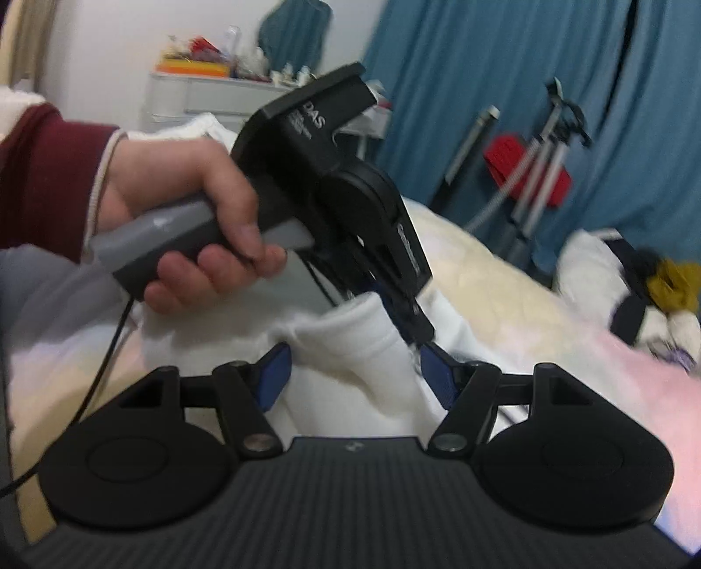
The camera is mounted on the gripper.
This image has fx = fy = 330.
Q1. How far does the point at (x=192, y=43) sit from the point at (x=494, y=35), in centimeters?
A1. 148.5 cm

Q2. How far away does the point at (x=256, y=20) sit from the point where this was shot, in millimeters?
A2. 1220 mm

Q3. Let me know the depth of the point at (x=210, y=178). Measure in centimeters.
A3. 15.8 cm

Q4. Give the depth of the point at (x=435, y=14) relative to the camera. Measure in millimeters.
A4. 1405 mm

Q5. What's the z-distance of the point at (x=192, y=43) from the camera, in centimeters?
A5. 107.8 cm

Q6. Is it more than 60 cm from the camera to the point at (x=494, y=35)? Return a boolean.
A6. true

